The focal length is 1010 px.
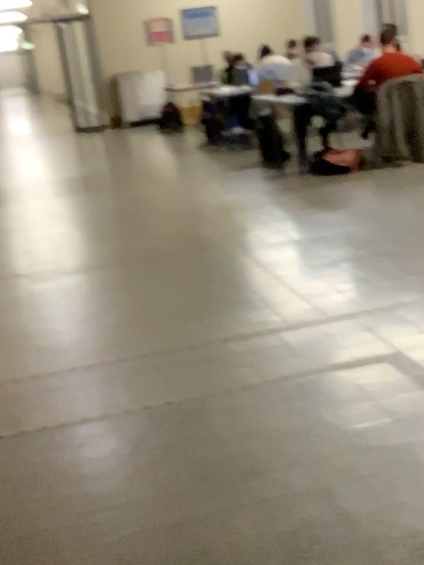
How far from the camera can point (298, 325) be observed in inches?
187

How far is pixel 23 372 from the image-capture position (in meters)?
4.66

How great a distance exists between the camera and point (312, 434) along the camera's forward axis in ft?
11.5

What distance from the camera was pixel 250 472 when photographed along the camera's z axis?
328 cm

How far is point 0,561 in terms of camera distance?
293 centimetres

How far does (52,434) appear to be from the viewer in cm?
388

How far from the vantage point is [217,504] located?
3080mm
